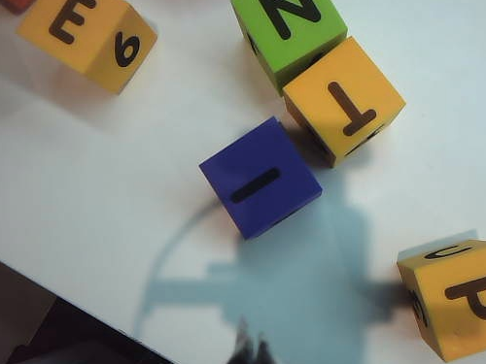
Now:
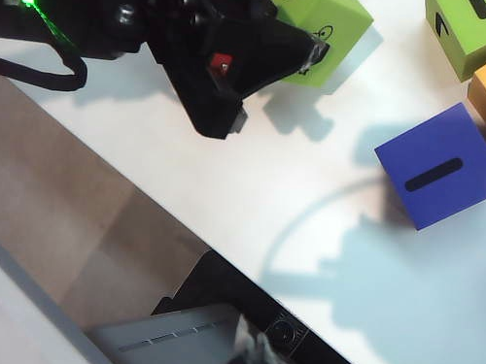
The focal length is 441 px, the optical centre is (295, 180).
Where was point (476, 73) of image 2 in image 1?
[284, 88]
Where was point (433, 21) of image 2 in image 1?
[248, 40]
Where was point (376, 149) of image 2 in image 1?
[201, 166]
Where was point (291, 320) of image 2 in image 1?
hidden
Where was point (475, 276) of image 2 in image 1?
[309, 274]
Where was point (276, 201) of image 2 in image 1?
[110, 227]
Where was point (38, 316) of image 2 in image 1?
out of view
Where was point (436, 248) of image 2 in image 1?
[273, 253]
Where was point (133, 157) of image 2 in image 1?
out of view
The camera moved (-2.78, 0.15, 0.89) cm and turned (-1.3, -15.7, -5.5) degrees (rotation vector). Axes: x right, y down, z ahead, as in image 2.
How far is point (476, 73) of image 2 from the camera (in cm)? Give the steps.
Match in image 1: (284, 88)
Lens distortion: small
Without the rotation = (284, 88) rotated by (1.3, 15.7, 5.5) degrees = (417, 79)
Shift in x = 417 - 476 = -59 px
Pixels from centre = 417 - 295 = 122 px
Depth = (focal length * move right - pixels from centre * move ahead) / shift = (441 * (-2.78) - 122 * 0.89) / (-59) = (-1225.98 - 108.58) / (-59) = -1334.56 / (-59) = 22.6 cm
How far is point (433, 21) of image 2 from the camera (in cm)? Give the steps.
Match in image 1: (248, 40)
Lens distortion: small
Without the rotation = (248, 40) rotated by (1.3, 15.7, 5.5) degrees = (384, 29)
Shift in x = 384 - 433 = -49 px
Pixels from centre = 384 - 295 = 89 px
Depth = (focal length * move right - pixels from centre * move ahead) / shift = (441 * (-2.78) - 89 * 0.89) / (-49) = (-1225.98 - 79.21) / (-49) = -1305.19 / (-49) = 26.6 cm
